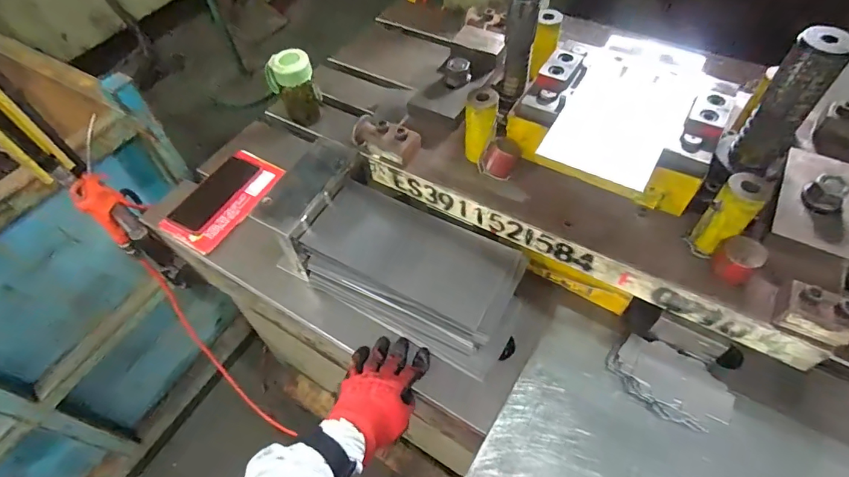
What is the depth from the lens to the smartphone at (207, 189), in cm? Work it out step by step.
Opposite edges: (180, 225), (247, 161)
True span parallel to the image plane ≈ 15.5 cm
Span in pixels = sqrt((247 - 180)^2 + (225 - 161)^2) = 93 px
Focal length ≈ 460 px
Depth = focal length * true span / span in pixels = 460 * 15.5 / 93 = 76.7 cm
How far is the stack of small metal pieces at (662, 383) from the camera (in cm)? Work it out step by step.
Opposite edges: (607, 355), (731, 418)
True span parallel to the image plane ≈ 16.5 cm
Span in pixels = sqrt((731 - 607)^2 + (418 - 355)^2) = 139 px
Depth = focal length * true span / span in pixels = 460 * 16.5 / 139 = 54.6 cm
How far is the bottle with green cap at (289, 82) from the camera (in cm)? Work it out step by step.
Opposite edges: (282, 50), (307, 126)
True span parallel to the image plane ≈ 14.7 cm
Span in pixels = sqrt((307 - 282)^2 + (126 - 50)^2) = 80 px
Depth = focal length * true span / span in pixels = 460 * 14.7 / 80 = 84.5 cm
